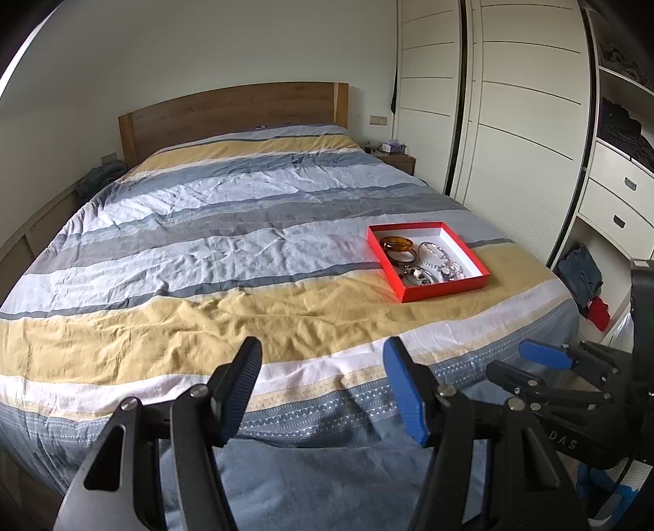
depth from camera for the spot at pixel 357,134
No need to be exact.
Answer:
2.02 m
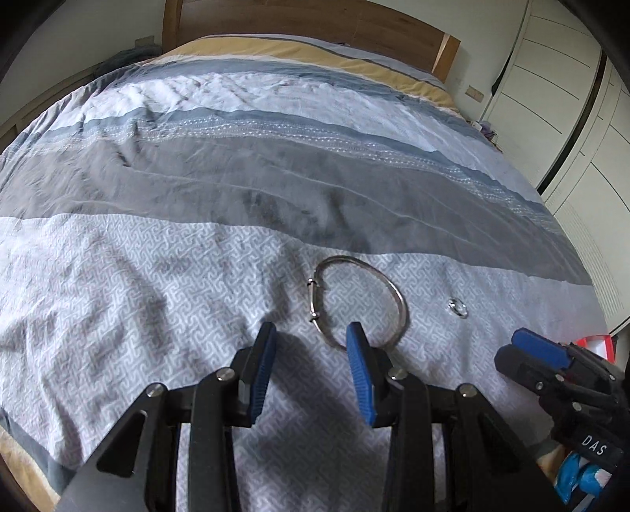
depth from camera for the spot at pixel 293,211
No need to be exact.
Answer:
0.17 m
